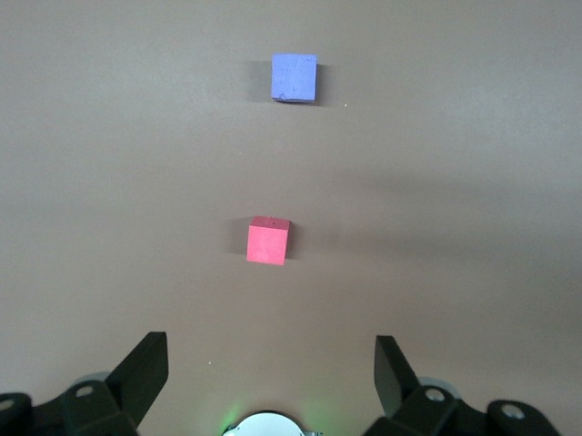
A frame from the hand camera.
Query: Determine whether the pinkish-red cube at (x=267, y=241) is narrower than 6 inches. Yes or no?
Result: Yes
Query: Depth of the pinkish-red cube at (x=267, y=241) from the viewer?
Result: Approx. 22 inches
Query: Tell me the distance between the pinkish-red cube at (x=267, y=241) and the purple-blue cube at (x=296, y=76).
Result: Approx. 10 inches
